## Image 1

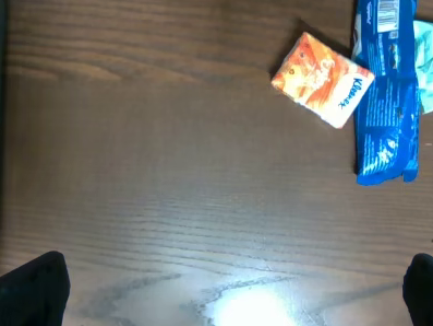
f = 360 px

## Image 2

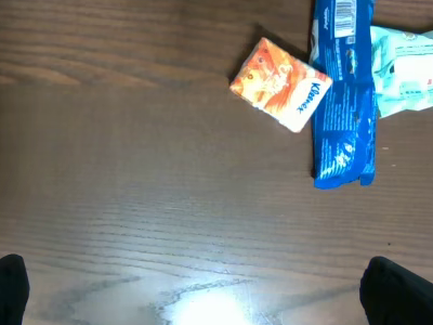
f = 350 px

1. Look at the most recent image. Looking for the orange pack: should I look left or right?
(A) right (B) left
A
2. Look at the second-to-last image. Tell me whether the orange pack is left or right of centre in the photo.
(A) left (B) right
B
